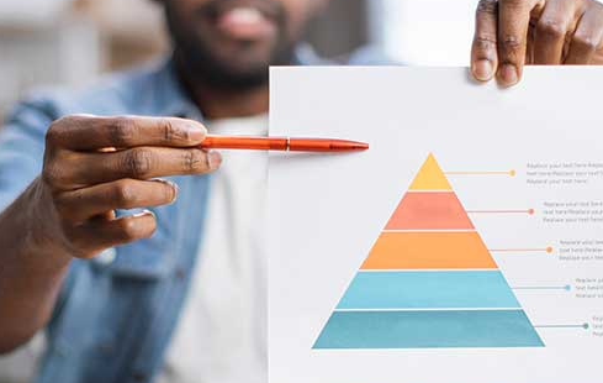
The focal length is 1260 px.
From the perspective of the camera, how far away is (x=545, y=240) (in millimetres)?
1094

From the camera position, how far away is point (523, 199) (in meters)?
1.09

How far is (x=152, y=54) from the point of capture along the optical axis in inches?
187

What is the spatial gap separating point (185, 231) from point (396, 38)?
3164 millimetres

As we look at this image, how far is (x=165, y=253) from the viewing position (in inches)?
68.2

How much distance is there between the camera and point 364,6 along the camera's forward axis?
473cm

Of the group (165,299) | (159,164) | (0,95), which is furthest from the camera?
(0,95)

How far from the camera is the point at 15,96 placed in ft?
14.7

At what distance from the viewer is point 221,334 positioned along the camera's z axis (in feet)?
5.66

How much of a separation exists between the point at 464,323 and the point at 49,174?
0.38 meters

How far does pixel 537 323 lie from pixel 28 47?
11.9ft

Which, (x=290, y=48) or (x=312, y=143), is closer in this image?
(x=312, y=143)

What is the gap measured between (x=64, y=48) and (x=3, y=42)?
296 millimetres

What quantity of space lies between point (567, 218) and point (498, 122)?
0.34 feet

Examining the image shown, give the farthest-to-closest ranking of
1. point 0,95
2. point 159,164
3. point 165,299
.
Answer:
point 0,95, point 165,299, point 159,164

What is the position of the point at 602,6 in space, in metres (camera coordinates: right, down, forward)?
(0.29, -0.18, 1.21)

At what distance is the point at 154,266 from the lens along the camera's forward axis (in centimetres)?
172

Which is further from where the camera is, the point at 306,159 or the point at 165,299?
the point at 165,299

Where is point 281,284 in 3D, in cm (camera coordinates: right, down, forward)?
(-2, 8, 109)

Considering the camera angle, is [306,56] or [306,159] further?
[306,56]

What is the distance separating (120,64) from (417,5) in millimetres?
1133

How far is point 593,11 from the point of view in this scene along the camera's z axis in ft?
3.96

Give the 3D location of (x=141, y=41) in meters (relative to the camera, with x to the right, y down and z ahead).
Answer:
(-0.59, -0.55, 4.67)
